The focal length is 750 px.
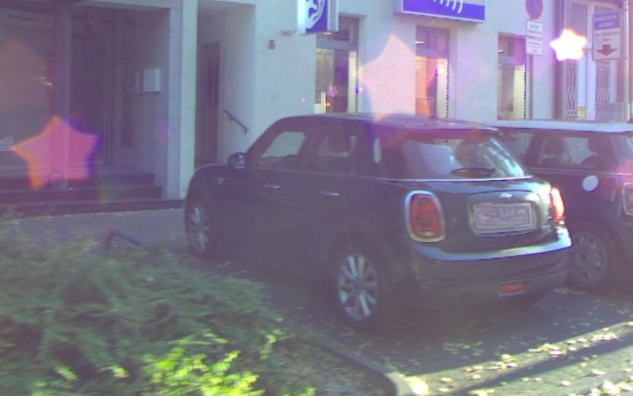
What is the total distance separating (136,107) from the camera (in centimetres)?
1130

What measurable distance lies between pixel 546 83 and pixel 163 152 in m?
8.48

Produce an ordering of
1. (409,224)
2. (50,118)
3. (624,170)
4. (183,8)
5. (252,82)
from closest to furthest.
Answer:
1. (409,224)
2. (624,170)
3. (50,118)
4. (183,8)
5. (252,82)

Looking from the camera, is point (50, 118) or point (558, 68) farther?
point (558, 68)

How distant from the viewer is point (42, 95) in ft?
37.2

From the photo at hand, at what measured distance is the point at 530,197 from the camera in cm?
539

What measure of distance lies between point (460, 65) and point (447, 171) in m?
9.11

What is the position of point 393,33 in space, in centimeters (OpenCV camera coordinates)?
(132, -275, 1296)

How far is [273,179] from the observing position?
20.1 ft

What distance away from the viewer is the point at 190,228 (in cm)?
753

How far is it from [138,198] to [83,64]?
115 inches

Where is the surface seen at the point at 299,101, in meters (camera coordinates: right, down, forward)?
(-0.28, -1.48, 11.96)

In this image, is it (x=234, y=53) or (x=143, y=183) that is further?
(x=234, y=53)

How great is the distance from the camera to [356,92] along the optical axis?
41.8 ft

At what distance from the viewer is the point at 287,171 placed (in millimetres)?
6123

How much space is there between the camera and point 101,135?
12.3 m

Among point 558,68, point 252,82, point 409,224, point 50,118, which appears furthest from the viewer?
point 558,68

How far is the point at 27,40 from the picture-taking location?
11.1 metres

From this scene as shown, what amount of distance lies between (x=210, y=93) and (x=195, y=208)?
21.5ft

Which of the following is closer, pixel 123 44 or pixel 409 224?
pixel 409 224

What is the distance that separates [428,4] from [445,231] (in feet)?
29.1

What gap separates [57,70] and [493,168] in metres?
6.62

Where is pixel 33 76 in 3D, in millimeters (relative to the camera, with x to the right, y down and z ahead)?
(-4376, -1774, 11242)
